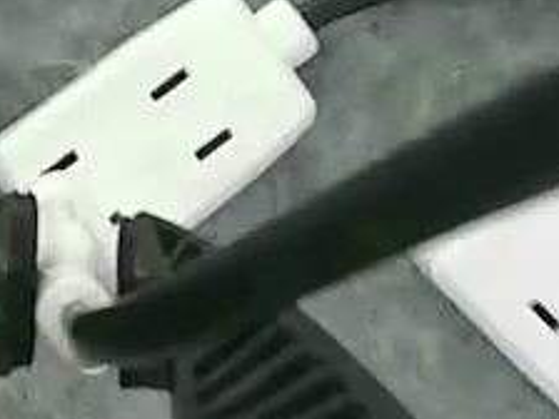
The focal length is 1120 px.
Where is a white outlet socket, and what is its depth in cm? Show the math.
Location: (150, 115)
Opposite edges: (112, 49), (223, 203)
Apparent size = sqrt((223 - 112)**2 + (203 - 49)**2) = 190 px
Real size ~ 3.1 cm
Depth = focal length * real size / apparent size = 1120 * 3.1 / 190 = 18.3 cm
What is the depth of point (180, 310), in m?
0.106
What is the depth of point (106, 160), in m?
0.181
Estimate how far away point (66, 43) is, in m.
0.200
